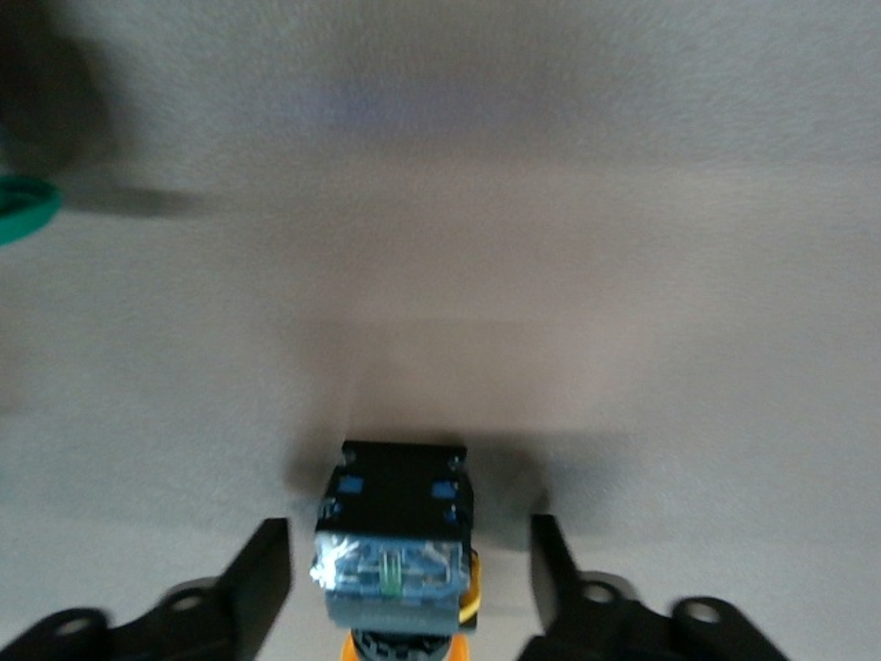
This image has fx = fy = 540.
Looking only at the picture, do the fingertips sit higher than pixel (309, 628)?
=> Yes.
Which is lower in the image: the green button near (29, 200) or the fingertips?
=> The fingertips.
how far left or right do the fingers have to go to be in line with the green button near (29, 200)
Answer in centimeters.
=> Left by 5.8 cm.
